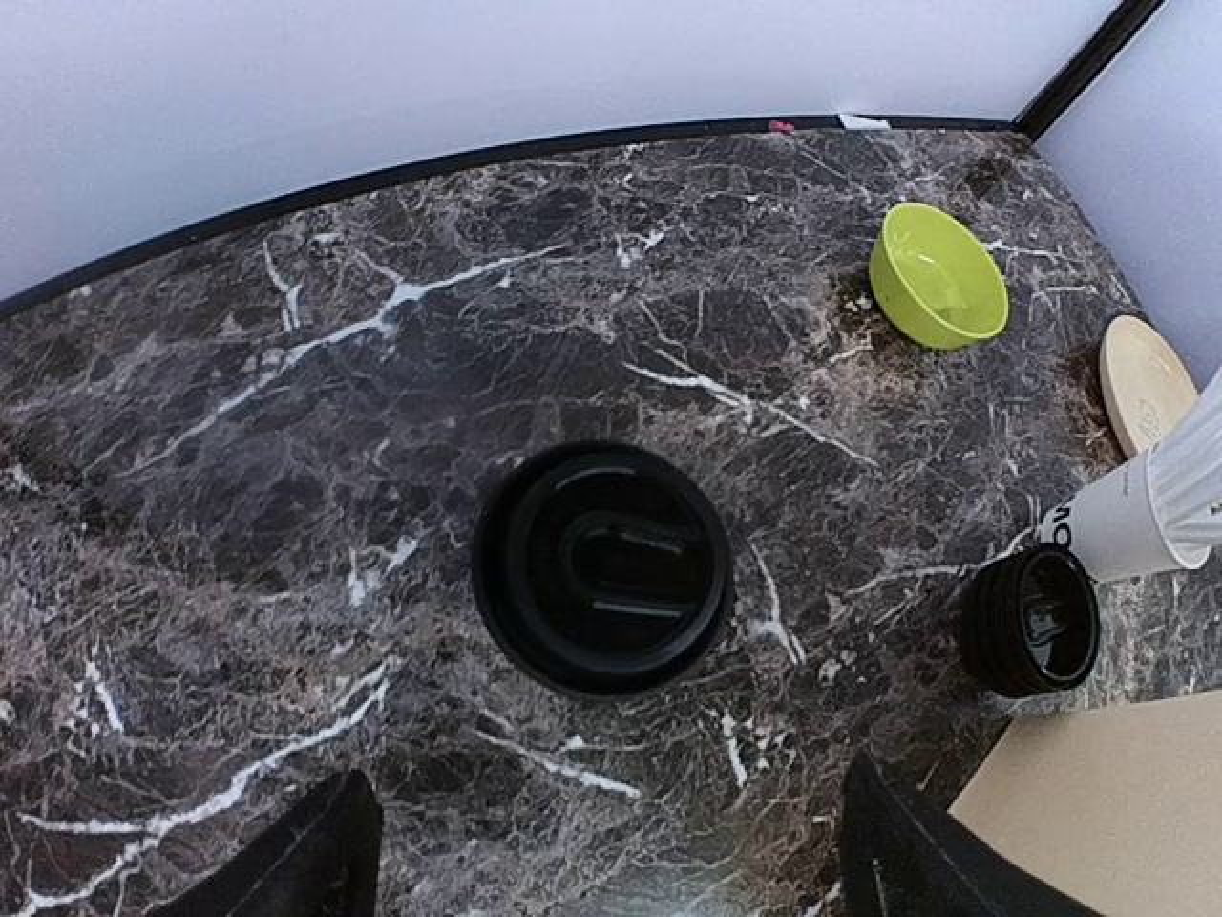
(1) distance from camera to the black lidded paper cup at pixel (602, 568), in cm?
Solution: It's 20.2 cm away.
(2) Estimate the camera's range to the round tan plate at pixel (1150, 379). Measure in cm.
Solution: Somewhere near 49.3 cm.
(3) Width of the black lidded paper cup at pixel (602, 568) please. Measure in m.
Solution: 0.081 m or so.
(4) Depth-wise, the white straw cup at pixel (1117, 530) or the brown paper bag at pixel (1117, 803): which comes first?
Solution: I'd say the brown paper bag.
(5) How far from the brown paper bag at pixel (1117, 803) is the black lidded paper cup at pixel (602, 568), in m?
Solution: Around 0.272 m, point to point.
